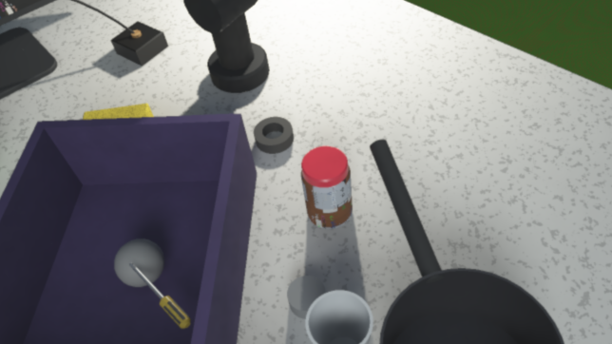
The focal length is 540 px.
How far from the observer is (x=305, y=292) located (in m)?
0.624

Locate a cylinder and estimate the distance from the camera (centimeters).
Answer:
(304, 294), 62.3 centimeters

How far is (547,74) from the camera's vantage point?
84.1 cm

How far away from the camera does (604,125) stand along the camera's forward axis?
2.505 feet

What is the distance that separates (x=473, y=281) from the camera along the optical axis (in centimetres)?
55.3

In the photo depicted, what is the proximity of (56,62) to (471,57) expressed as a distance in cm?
71.3

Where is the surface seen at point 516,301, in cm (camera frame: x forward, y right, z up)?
(53.8, 21.4, -13.1)

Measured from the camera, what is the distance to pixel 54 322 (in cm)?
65.4

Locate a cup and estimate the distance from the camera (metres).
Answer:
(340, 331), 0.596 metres

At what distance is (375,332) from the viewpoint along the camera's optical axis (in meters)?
0.608

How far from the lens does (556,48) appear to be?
2.169m

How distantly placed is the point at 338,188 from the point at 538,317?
254 mm

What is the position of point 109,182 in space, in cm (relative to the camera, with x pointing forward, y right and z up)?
(78.0, -27.5, -1.5)

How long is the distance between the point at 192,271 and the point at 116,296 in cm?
9.3

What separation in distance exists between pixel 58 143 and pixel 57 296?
0.192 m

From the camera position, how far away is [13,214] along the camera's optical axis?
63.2 cm
